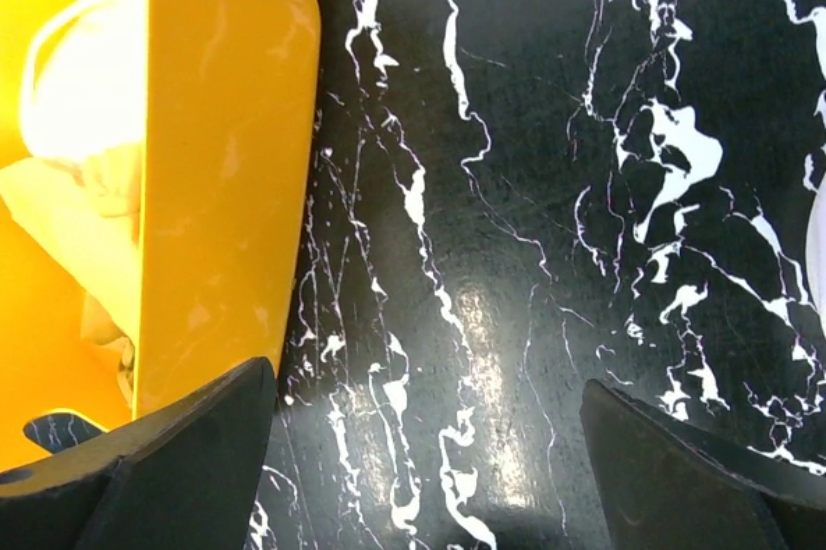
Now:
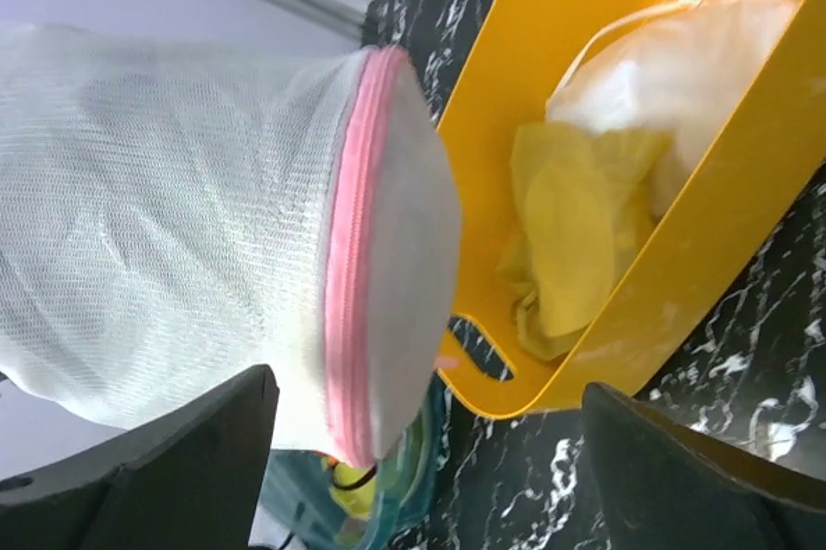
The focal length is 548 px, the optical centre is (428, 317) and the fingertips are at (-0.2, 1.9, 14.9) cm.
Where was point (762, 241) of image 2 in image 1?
[302, 219]
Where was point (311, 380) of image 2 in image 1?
out of view
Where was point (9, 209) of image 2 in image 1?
out of view
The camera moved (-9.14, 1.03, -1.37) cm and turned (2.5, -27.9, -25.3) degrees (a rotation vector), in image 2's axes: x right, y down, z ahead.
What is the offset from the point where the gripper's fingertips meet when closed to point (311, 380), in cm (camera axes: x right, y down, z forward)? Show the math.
Match in image 1: out of view, so can't triangulate
Depth by eye ≈ 16.5 cm
Right of the camera = (x - centre x) × depth / focal length = (311 - 428) × 16.5 / 548 = -3.5 cm
Down from the camera = (y - centre y) × depth / focal length = (380 - 317) × 16.5 / 548 = 1.9 cm
Offset = (right, down, depth) - fingertips = (-3.5, 1.9, 16.5) - (-0.2, 1.9, 14.9) = (-3.3, 0.0, 1.6) cm
Would the fingertips close on that exact spot? maybe
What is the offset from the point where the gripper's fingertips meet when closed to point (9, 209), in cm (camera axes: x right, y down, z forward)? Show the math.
Match in image 1: out of view, so can't triangulate
Depth by eye ≈ 16.0 cm
Right of the camera ≈ -12.5 cm
Down from the camera ≈ -3.2 cm
Offset = (right, down, depth) - fingertips = (-12.5, -3.2, 16.0) - (-0.2, 1.9, 14.9) = (-12.3, -5.1, 1.1) cm
Would the fingertips close on that exact spot? no
